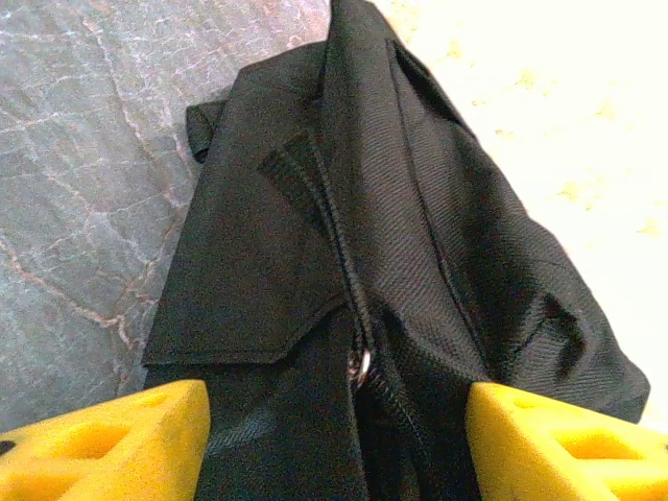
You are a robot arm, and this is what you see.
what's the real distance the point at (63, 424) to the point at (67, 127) 14.6 cm
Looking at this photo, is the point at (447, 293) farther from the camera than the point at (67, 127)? No
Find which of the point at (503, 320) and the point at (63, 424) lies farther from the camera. The point at (503, 320)
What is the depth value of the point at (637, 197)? 45.4 cm
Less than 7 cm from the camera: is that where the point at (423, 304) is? No
